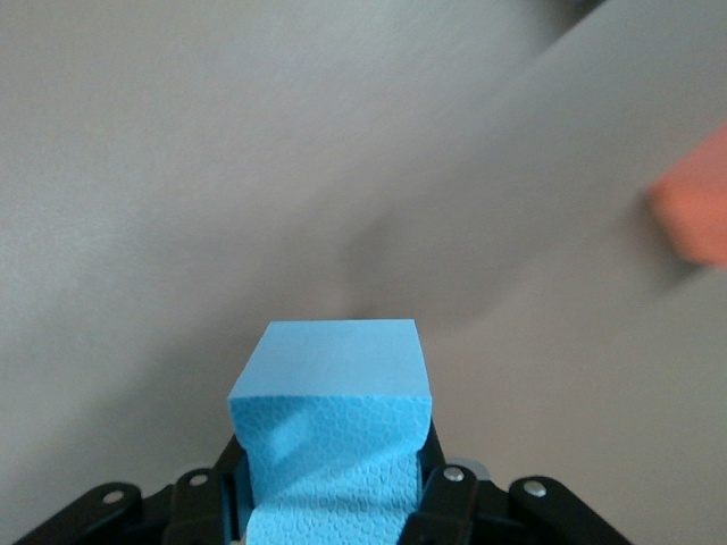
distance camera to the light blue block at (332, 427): 12.2 centimeters
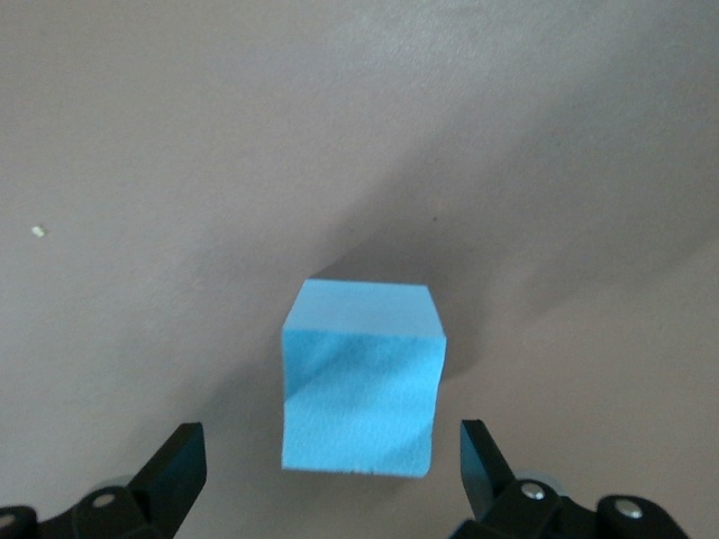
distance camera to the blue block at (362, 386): 14.4 centimeters
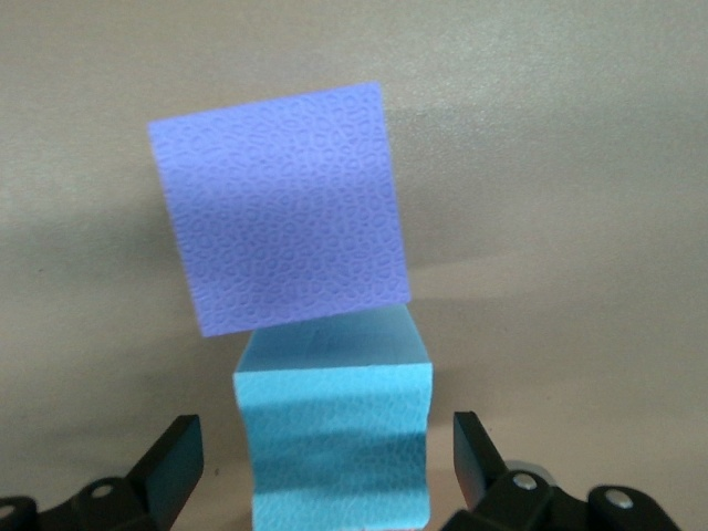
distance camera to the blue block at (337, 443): 12.5 centimeters
